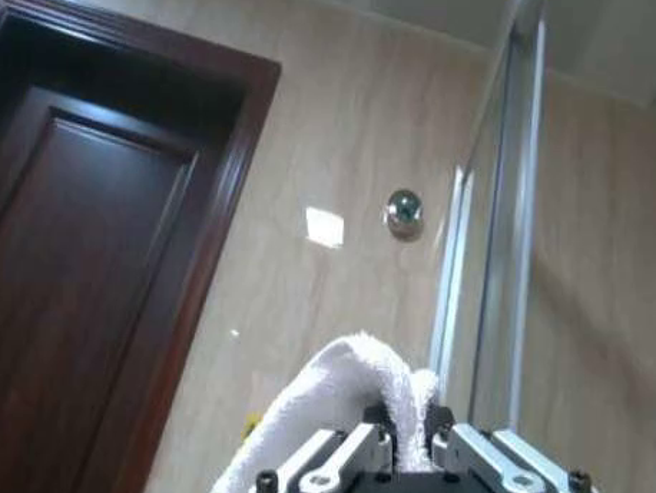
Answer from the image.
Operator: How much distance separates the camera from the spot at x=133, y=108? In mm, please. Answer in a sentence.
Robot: The range from the camera to the spot at x=133, y=108 is 1374mm.
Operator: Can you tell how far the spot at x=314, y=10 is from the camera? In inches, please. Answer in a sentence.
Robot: The camera is separated from the spot at x=314, y=10 by 54in.
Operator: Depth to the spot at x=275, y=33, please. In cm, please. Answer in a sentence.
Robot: The depth of the spot at x=275, y=33 is 134cm.
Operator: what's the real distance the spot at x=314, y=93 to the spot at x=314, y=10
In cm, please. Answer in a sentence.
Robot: The spot at x=314, y=93 and the spot at x=314, y=10 sit about 23cm from each other.
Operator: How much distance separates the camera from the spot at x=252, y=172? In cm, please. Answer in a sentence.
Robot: The spot at x=252, y=172 is at a depth of 118cm.
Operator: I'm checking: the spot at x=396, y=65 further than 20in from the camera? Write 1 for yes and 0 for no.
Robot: 1
